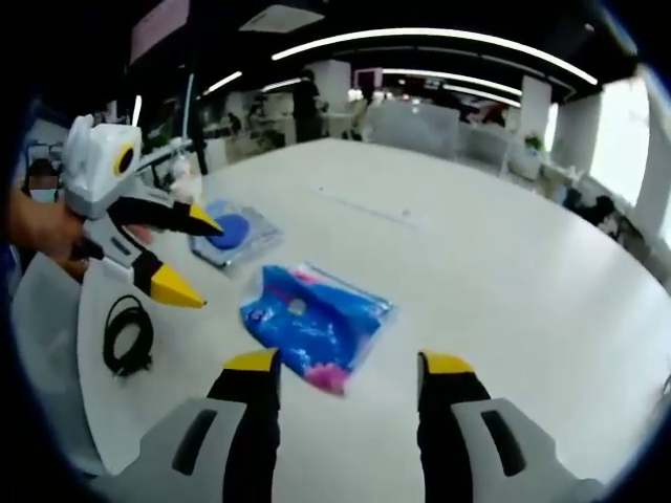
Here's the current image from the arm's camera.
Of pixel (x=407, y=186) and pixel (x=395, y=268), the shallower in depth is pixel (x=395, y=268).
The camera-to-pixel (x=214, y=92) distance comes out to 3312 millimeters.
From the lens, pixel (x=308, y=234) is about 338 millimeters away.
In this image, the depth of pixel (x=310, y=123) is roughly 3019 millimeters.
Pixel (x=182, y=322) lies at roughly 200 millimeters from the camera.
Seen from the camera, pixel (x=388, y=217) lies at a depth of 379 millimeters.
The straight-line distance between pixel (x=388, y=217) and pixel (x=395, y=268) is 132 millimeters.
